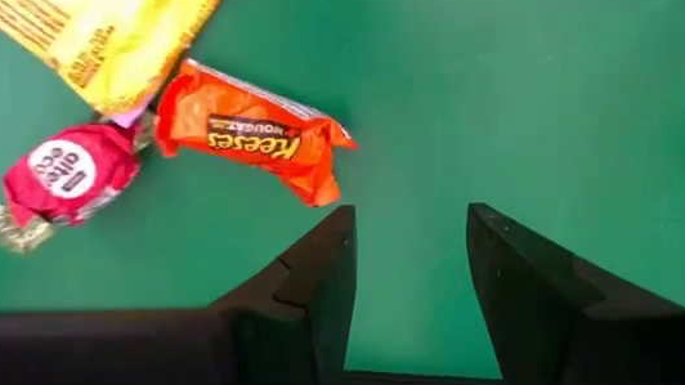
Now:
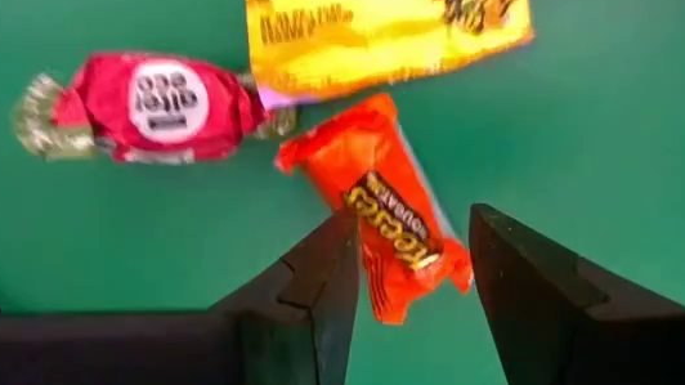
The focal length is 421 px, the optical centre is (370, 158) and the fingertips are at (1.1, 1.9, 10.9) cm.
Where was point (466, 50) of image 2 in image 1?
out of view
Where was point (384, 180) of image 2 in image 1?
[223, 116]
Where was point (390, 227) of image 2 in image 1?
[250, 143]
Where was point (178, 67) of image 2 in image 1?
[48, 145]
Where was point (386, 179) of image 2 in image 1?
[223, 114]
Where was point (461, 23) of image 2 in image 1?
out of view
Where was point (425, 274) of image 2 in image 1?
[302, 155]
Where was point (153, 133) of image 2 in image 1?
[72, 193]
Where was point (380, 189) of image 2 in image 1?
[224, 124]
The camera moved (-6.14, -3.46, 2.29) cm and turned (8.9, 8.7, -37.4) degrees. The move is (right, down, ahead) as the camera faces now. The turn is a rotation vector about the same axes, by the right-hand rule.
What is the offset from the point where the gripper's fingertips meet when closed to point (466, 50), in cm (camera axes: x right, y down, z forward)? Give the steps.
Match in image 1: out of view, so can't triangulate
Estimated depth: about 11.7 cm
Right of the camera = (x - centre x) * depth / focal length = (466 - 370) * 11.7 / 421 = 2.7 cm
Down from the camera = (y - centre y) * depth / focal length = (50 - 158) * 11.7 / 421 = -3.0 cm
From the fingertips = (right, down, depth) - fingertips = (2.7, -3.0, 11.7) - (1.1, 1.9, 10.9) = (1.6, -4.9, 0.8) cm
Between the fingers? no
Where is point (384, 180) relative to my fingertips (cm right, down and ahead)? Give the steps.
Match in image 1: (223, 116)
Lens distortion: small
Corrected for the turn = (223, 116) rotated by (-8.9, -8.7, 37.4) degrees = (194, 72)
Shift in x = 194 - 384 = -190 px
Pixels from centre = 194 - 370 = -176 px
Depth = (focal length * move right - pixels from centre * move ahead) / shift = (421 * (-6.14) - (-176) * 2.29) / (-190) = (-2584.94 - (-403.04)) / (-190) = -2181.9 / (-190) = 11.5 cm
Right of the camera = (x - centre x) * depth / focal length = (384 - 370) * 11.5 / 421 = 0.4 cm
Down from the camera = (y - centre y) * depth / focal length = (180 - 158) * 11.5 / 421 = 0.6 cm
From the fingertips = (right, down, depth) - fingertips = (0.4, 0.6, 11.5) - (1.1, 1.9, 10.9) = (-0.7, -1.3, 0.6) cm
Between the fingers? maybe
